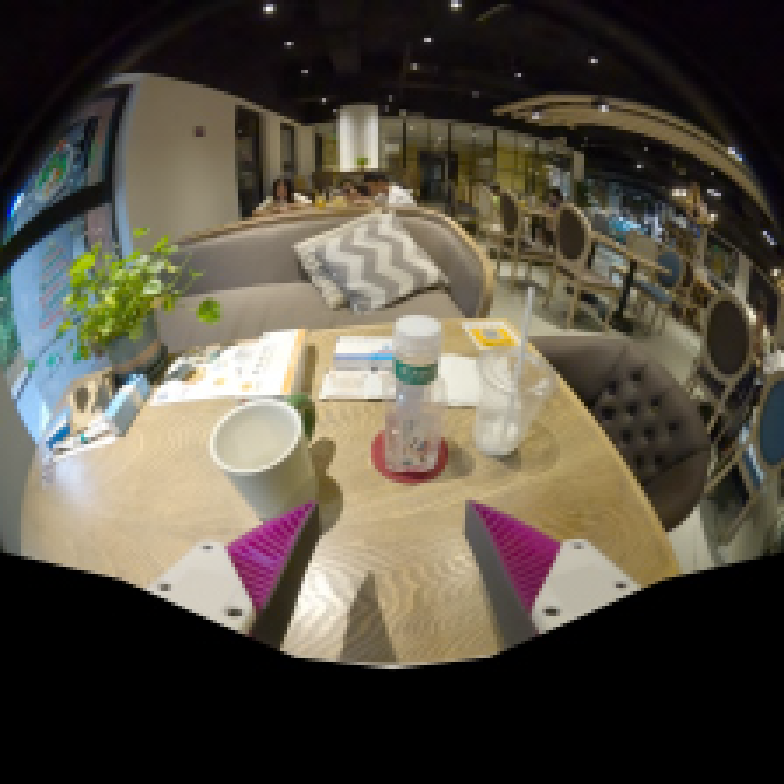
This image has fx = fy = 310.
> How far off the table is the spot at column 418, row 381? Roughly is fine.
0.12 meters
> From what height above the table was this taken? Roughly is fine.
0.28 meters
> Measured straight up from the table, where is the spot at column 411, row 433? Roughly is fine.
0.07 meters
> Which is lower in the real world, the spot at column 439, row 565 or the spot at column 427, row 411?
the spot at column 439, row 565
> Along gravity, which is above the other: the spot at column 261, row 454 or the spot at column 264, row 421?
the spot at column 264, row 421
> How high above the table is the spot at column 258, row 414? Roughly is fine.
0.08 meters
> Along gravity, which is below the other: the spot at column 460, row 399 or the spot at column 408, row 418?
the spot at column 460, row 399
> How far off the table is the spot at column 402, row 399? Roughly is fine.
0.10 meters
